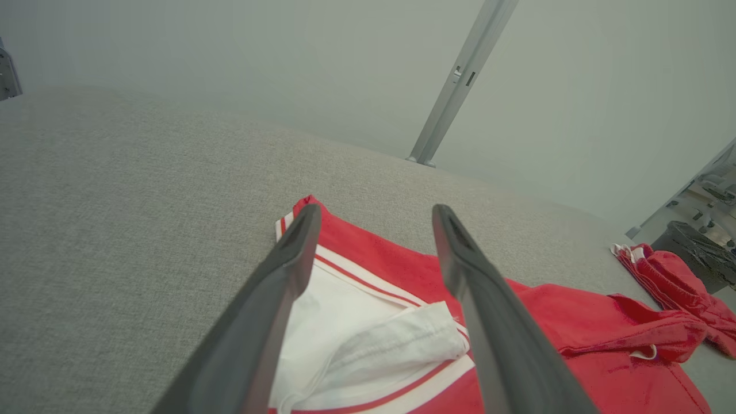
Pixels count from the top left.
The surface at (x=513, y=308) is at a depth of 6.5 cm.
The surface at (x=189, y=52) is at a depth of 59.2 cm.
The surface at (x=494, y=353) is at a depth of 5.9 cm.
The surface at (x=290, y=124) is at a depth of 70.7 cm.
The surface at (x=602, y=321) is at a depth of 27.2 cm.
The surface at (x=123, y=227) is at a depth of 20.0 cm.
